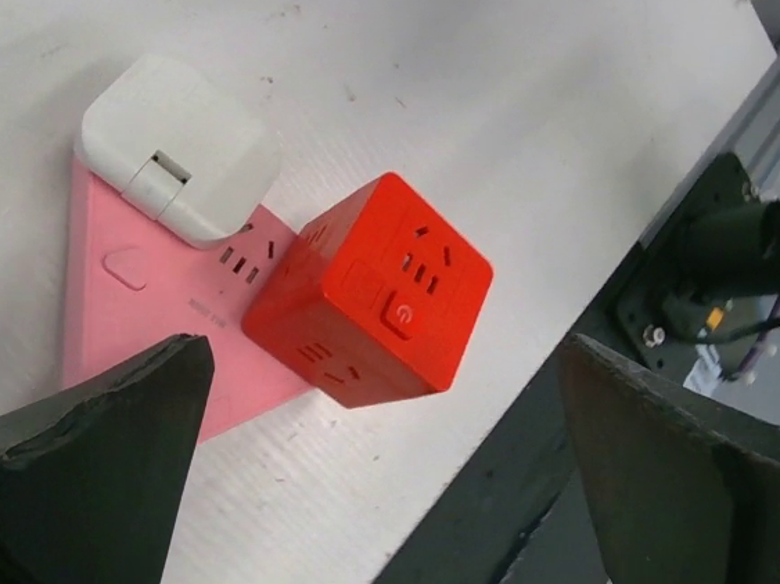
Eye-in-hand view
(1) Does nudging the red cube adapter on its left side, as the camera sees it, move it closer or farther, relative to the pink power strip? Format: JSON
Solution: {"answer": "farther"}
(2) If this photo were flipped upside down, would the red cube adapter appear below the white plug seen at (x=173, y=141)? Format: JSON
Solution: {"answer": "no"}
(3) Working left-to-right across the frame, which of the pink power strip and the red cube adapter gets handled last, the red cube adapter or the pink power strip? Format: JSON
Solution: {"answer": "the red cube adapter"}
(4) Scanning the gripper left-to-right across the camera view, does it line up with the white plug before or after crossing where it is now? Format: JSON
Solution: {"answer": "before"}
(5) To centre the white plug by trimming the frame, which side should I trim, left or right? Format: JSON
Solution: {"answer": "right"}
